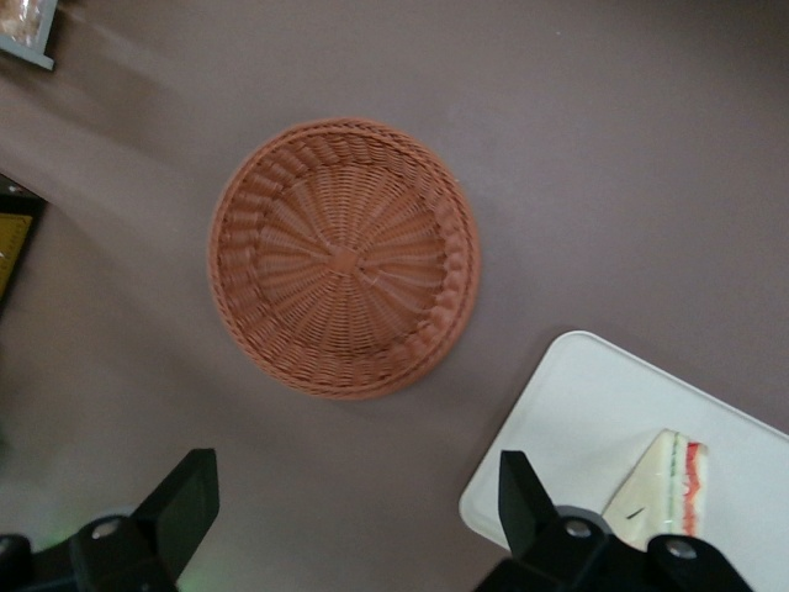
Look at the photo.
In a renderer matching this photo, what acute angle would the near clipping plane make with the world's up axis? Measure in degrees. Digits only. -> 80
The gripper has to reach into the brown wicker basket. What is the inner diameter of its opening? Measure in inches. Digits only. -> 10.8
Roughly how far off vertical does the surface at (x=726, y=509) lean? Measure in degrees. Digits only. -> 89
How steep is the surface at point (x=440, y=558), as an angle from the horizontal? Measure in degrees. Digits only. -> 0
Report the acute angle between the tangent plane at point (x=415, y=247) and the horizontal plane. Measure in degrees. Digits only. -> 2
